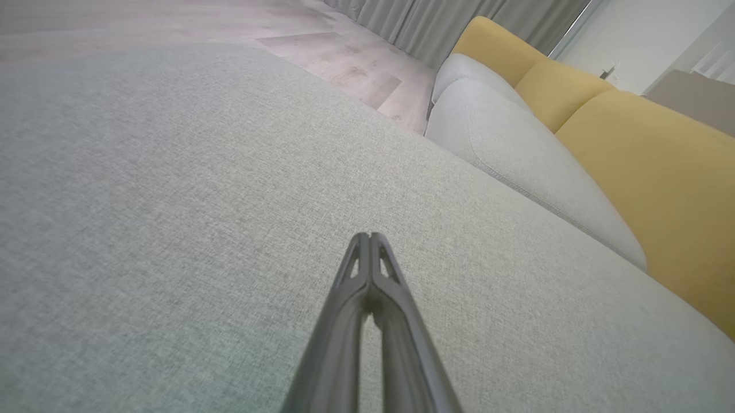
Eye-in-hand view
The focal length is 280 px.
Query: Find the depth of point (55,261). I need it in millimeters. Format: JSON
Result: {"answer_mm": 117}
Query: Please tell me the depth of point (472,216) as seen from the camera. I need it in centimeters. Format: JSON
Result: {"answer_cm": 27.8}
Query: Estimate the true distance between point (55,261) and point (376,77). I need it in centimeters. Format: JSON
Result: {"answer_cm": 207.2}
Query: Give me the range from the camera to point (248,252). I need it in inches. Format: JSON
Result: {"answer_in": 6.1}
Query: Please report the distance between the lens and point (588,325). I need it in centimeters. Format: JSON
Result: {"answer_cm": 23.6}
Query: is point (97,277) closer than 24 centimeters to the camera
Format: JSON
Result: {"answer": true}
